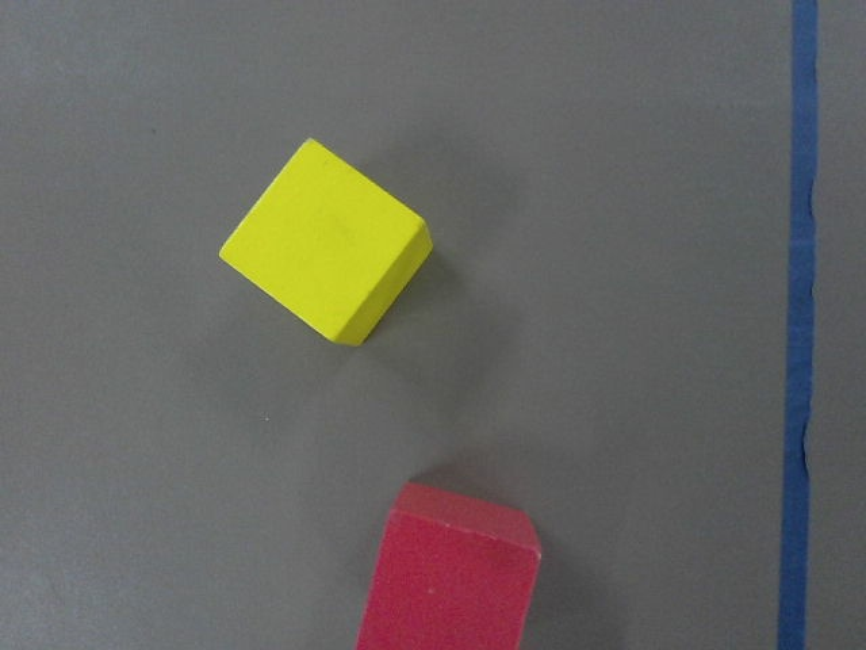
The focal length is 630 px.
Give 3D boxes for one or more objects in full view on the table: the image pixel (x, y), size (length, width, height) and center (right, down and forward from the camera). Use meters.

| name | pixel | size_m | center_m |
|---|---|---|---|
| yellow cube | [324, 240] | [0.053, 0.051, 0.050] | [-0.035, -0.027, 0.235] |

